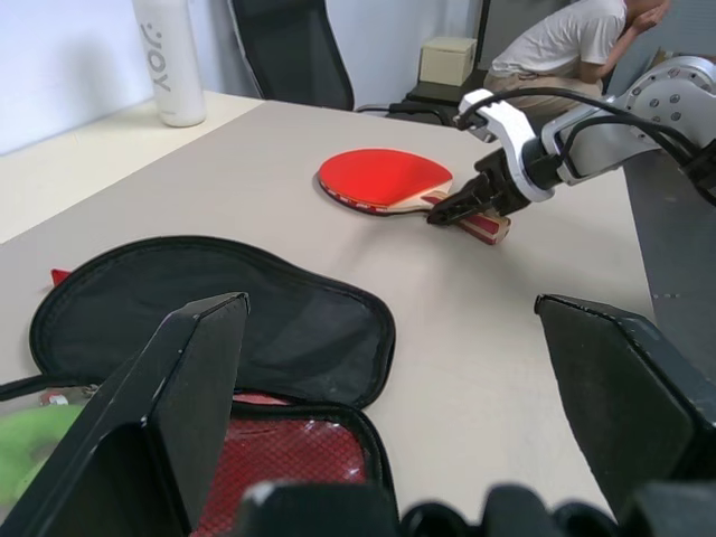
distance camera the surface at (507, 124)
0.389 m
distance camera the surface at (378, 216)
0.506 m
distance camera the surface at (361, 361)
0.331 m
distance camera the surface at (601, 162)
0.353 m
